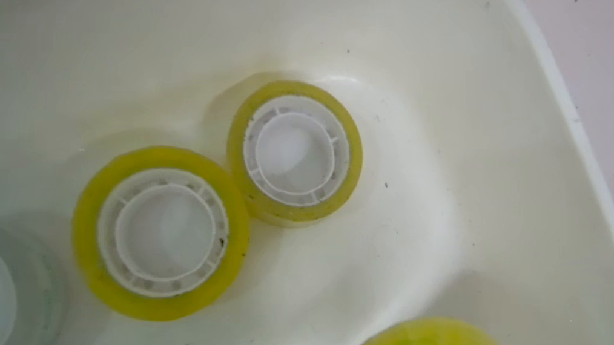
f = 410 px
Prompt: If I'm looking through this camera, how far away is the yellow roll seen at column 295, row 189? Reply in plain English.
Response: The yellow roll seen at column 295, row 189 sits 15.0cm from the camera.

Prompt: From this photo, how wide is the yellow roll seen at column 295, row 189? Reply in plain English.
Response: To grasp the yellow roll seen at column 295, row 189, the gripper must open about 4.8cm.

